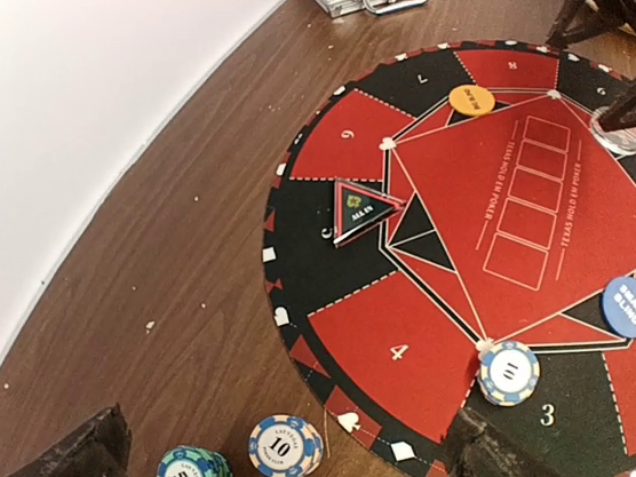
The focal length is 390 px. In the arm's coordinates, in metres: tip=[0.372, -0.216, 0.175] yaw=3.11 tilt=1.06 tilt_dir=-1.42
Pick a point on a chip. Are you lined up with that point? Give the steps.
Chip: at (508, 374)
Where the gripper would land if lowered straight down: (362, 455)
Error right in the picture ≈ 0.100 m
Error up in the picture ≈ 0.037 m
Picture right, in the arm's axes = (cos(yaw), sin(yaw)) = (cos(3.11), sin(3.11)) = (-1.000, 0.032)
Picture up, in the arm's axes = (-sin(yaw), cos(yaw)) = (-0.032, -1.000)
Move = error right × picture right + error up × picture up = 0.100 × (-1.000, 0.032) + 0.037 × (-0.032, -1.000) = (-0.101, -0.034) m
Target = tip + move = (0.372, -0.216) + (-0.101, -0.034) = (0.271, -0.250) m
Distance to move = √((-0.101)² + (-0.034)²) = 0.107 m
Lined up (within 0.02 m)? 0.107 ≥ 0.02, so no
